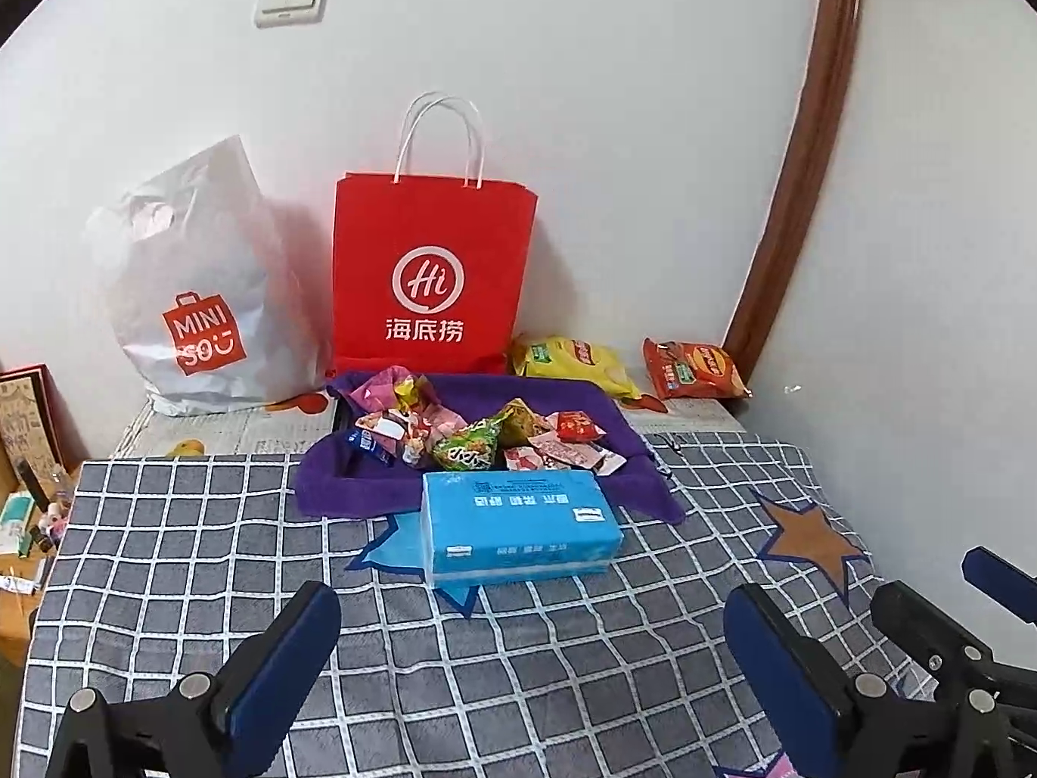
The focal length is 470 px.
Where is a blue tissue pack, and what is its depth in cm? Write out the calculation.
Pixel: (492, 527)
Endpoints: (420, 531), (616, 521)
Size in the image = √((616 − 420)² + (531 − 521)²) = 196 px
Actual size ≈ 16.1 cm
Distance from the camera = focal length × actual size / size in the image = 470 × 16.1 / 196 = 38.6 cm
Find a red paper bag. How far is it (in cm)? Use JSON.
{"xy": [428, 254], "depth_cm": 49.3}
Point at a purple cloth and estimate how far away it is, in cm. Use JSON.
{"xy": [340, 483], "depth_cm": 38.6}
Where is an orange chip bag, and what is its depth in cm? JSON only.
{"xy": [681, 370], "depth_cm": 73.5}
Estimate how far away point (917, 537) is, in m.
0.480
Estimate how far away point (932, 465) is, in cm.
45.8
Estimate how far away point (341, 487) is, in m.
0.387
